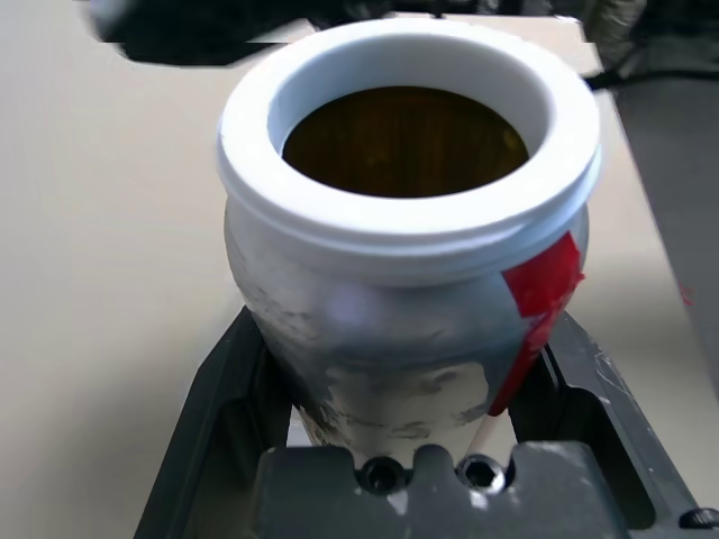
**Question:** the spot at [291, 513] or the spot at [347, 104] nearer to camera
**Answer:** The spot at [291, 513]

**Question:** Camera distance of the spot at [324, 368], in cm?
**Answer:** 7.0 cm

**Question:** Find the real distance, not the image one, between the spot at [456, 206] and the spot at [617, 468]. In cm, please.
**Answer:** 4.9 cm

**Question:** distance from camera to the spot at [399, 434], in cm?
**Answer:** 8.4 cm

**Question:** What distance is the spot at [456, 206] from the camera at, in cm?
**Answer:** 5.2 cm

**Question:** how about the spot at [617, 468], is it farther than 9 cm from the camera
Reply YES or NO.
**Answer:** NO

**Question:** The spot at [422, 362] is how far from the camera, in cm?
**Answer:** 6.3 cm

